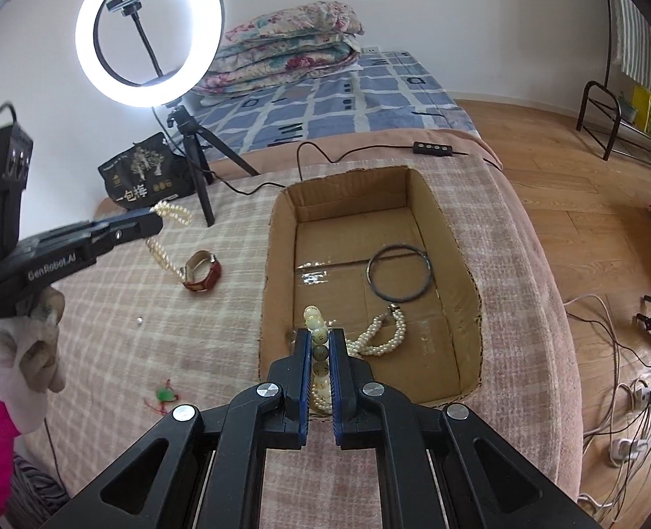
**Need depth of the spot at pixel (x=299, y=451) from the camera. Report lengths in millimeters. No need to be exact.**
203 mm.

**Tell me the depth offset from the spot at pixel (x=321, y=152) to the spot at pixel (x=549, y=249). Report lengths in millimeters. No need to be exact.**
137 mm.

**Estimate how far the spot at pixel (x=549, y=249) lies from the spot at pixel (x=188, y=205) in the physical scene. Report lengths in millimeters. No need to be exact.**
947 mm.

**What is the depth value of the spot at pixel (x=355, y=441)? Report lengths in millimeters. No need to be exact.**
64 mm.

**If I drew a straight line from the spot at pixel (x=299, y=451) to the spot at pixel (x=233, y=153), how long would it be? Report lengths in millimeters. No need to be exact.**
449 mm.

**Depth estimate for the spot at pixel (x=188, y=205), please. Report lengths in millimeters. No need to be exact.**
475 mm.

**What's the depth to the spot at pixel (x=233, y=153)? Report lengths in millimeters. No need to be exact.**
429 mm.

**Estimate how far from the lens the spot at pixel (x=207, y=50) is. Report lengths in millimeters. No need to be exact.**
234 mm.

